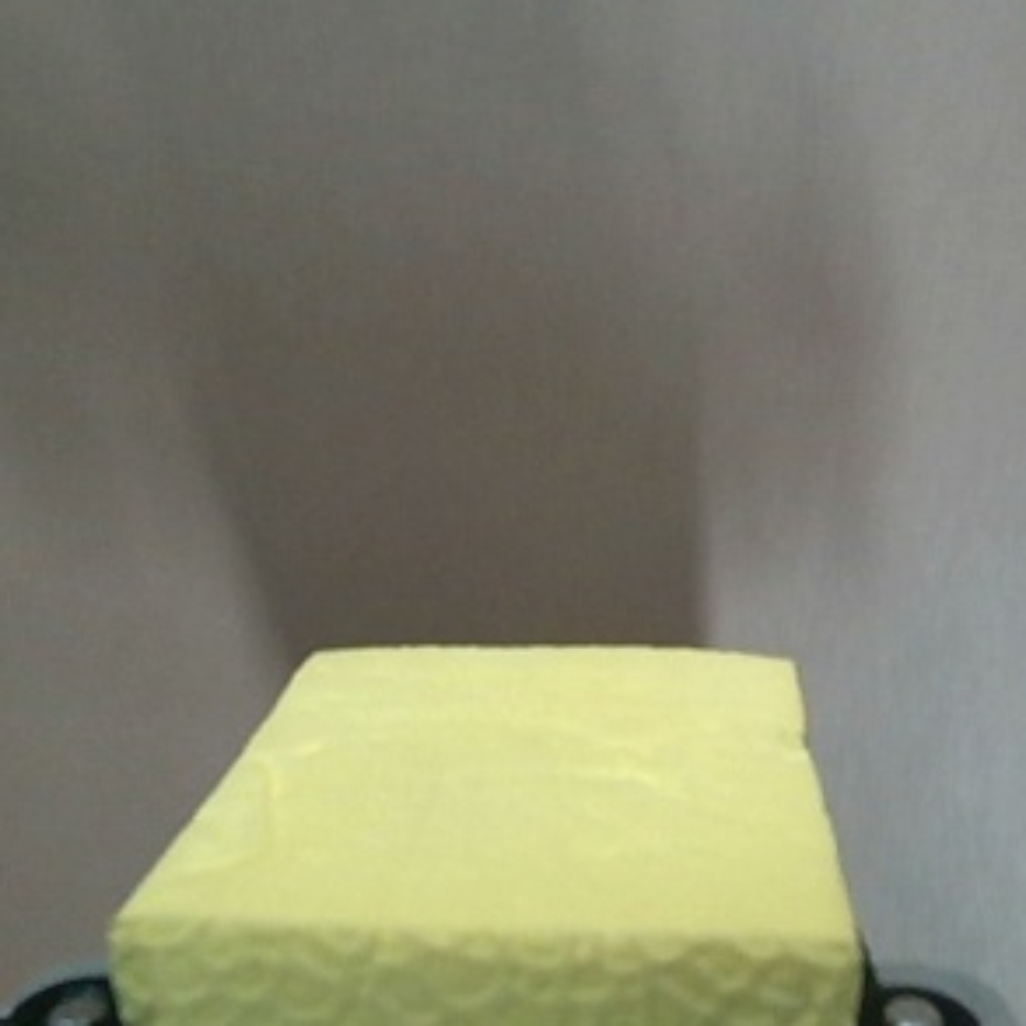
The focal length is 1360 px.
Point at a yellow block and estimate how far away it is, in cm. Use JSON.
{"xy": [491, 968], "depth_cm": 10.7}
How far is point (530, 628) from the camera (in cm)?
20.8
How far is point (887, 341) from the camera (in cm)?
19.7
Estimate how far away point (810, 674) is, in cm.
20.7
